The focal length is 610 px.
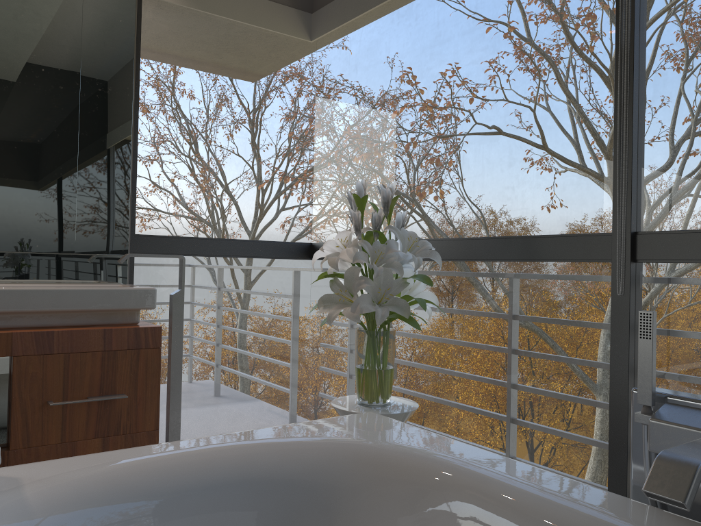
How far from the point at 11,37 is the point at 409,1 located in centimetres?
608

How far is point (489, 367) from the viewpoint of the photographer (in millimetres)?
34947

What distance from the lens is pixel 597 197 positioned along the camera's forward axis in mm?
3729

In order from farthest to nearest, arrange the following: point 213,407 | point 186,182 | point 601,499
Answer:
1. point 213,407
2. point 186,182
3. point 601,499

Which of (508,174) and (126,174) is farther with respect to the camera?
(508,174)

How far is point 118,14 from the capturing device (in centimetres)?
271

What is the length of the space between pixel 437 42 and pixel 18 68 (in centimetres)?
331

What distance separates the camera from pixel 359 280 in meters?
1.97

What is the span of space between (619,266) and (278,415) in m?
7.04

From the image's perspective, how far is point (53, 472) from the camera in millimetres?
1290

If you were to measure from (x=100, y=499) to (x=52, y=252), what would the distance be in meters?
1.57

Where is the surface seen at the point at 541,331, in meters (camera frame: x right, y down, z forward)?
(4.37, 1.70, 13.93)

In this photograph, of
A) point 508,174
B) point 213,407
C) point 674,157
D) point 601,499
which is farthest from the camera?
point 674,157

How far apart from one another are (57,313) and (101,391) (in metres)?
0.33

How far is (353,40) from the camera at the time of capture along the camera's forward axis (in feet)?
18.6

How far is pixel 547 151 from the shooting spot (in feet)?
40.5

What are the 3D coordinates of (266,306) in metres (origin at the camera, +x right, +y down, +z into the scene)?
(-0.79, 0.46, 5.69)

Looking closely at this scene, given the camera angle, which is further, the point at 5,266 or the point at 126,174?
the point at 126,174

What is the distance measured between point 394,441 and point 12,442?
1359mm

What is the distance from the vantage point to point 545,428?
5.16 m

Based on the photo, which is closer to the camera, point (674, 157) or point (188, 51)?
point (188, 51)

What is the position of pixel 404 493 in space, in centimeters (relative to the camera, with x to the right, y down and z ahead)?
(13, 56, 143)

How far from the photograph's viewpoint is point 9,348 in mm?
2054
